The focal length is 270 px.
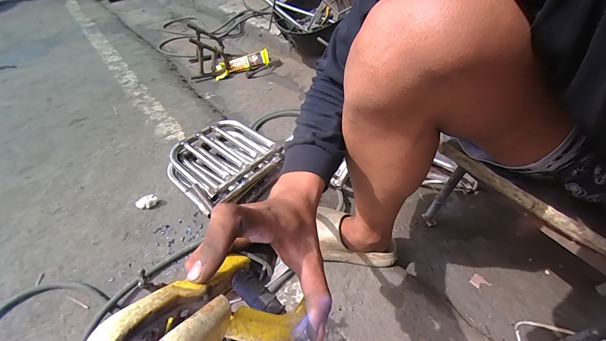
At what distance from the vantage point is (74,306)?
581mm

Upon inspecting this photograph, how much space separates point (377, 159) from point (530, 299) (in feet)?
1.87

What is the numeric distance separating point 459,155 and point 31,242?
106.6 cm

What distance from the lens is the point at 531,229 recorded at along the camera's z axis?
2.296 ft

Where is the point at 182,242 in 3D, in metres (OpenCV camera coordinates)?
(-0.302, 0.182, 0.673)

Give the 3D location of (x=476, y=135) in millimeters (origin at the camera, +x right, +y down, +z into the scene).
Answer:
(192, -39, 294)

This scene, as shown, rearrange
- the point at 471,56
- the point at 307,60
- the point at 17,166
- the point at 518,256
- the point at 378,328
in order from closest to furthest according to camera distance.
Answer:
the point at 471,56 < the point at 378,328 < the point at 518,256 < the point at 17,166 < the point at 307,60

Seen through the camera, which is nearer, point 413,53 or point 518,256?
point 413,53

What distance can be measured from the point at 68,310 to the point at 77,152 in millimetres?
594

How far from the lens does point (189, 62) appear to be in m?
1.55

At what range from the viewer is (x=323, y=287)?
0.698 ft

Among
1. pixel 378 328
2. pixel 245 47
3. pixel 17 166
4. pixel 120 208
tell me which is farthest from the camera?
pixel 245 47

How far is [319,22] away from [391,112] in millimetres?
1104

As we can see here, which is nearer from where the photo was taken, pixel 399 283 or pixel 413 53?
pixel 413 53

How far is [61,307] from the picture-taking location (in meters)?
0.58

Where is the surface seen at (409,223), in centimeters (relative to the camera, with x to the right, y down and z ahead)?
(29.3, 14.5, 73.4)

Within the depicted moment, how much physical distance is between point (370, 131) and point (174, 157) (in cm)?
60.3

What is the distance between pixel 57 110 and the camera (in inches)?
46.57

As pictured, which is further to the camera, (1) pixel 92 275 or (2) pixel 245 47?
(2) pixel 245 47

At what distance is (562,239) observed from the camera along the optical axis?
17.13 inches

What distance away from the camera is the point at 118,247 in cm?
67.3

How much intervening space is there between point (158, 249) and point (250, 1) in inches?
60.60

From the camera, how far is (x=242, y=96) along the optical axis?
1.25 m
